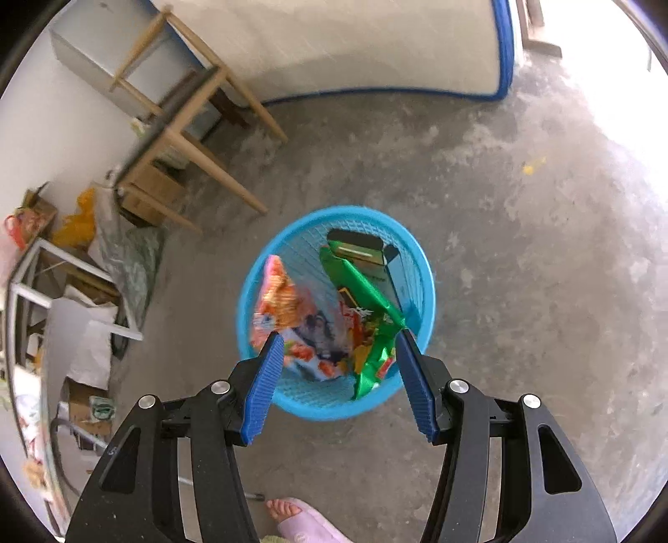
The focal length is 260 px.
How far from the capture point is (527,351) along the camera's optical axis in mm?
352

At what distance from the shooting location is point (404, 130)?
2.179 feet

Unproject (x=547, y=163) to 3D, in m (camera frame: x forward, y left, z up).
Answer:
(0.443, -0.512, 0.274)

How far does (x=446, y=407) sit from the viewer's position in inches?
2.68

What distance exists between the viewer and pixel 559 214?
0.398 m

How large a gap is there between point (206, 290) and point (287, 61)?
3.040ft

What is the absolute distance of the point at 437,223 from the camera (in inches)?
20.31

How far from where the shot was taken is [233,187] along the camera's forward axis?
2.268ft

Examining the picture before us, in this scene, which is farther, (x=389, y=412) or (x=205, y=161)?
(x=205, y=161)

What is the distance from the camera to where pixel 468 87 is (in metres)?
0.543

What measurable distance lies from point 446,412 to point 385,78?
91.2cm

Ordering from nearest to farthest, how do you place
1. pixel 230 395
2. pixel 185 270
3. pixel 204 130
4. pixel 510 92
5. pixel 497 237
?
pixel 230 395 < pixel 497 237 < pixel 510 92 < pixel 185 270 < pixel 204 130

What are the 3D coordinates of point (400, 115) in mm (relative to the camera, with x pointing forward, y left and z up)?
(698, -184, 505)

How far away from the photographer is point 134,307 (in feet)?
2.966

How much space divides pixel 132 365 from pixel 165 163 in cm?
116.2

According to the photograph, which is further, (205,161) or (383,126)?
(383,126)

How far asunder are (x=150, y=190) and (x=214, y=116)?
61.0 cm
